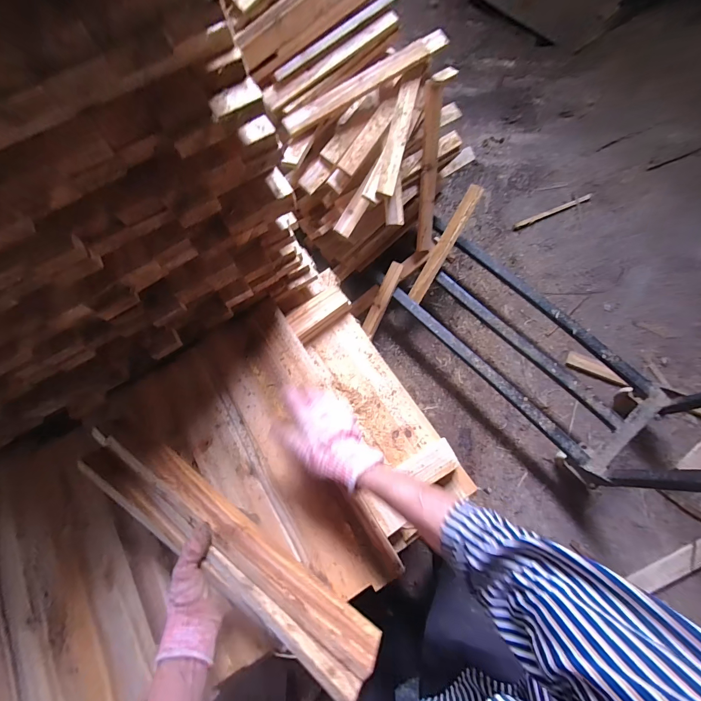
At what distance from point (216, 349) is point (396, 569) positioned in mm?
471

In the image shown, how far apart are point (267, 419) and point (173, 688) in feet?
1.097

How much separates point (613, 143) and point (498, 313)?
1132 millimetres

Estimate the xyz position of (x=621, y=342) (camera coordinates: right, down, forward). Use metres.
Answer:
(1.071, -0.031, 1.338)

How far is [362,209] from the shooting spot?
103.1 centimetres

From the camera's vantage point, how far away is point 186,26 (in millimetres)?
288

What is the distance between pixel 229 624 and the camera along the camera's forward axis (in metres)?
0.502

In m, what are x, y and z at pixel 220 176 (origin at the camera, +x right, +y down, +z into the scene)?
(-0.156, -0.208, 0.404)

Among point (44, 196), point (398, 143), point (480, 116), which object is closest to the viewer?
point (44, 196)

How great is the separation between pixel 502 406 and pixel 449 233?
66.5cm

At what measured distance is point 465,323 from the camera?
1.384 m

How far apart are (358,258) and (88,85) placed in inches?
40.42

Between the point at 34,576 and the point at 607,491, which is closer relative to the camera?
the point at 34,576

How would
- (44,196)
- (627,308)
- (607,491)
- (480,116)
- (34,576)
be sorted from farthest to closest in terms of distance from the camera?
(480,116) > (627,308) > (607,491) > (34,576) > (44,196)

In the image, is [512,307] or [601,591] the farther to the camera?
[512,307]

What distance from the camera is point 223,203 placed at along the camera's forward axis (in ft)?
1.490

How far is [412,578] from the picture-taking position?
1096 millimetres

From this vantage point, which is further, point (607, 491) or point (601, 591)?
point (607, 491)

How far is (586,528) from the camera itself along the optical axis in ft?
3.663

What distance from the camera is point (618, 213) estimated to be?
1.536m

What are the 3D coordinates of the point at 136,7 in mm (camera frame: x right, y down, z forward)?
(-166, -266, 263)

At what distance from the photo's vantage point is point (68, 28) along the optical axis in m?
0.247

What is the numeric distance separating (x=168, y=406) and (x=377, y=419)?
1.265ft
